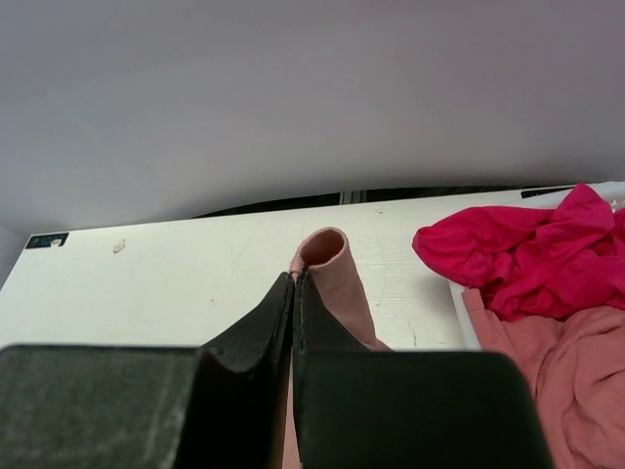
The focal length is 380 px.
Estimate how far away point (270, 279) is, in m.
0.607
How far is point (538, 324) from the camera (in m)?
0.410
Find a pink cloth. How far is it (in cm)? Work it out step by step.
Pixel: (543, 263)
Edge pixels: (515, 207), (532, 314)
Apparent size = sqrt((532 - 515)^2 + (314 - 207)^2) = 108 px
Real size: about 12.0 cm
Distance = focal length * real size / apparent size = 380 * 12.0 / 108 = 42.2 cm
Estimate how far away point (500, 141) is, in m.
0.526
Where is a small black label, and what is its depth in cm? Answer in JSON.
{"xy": [55, 239], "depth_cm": 81.8}
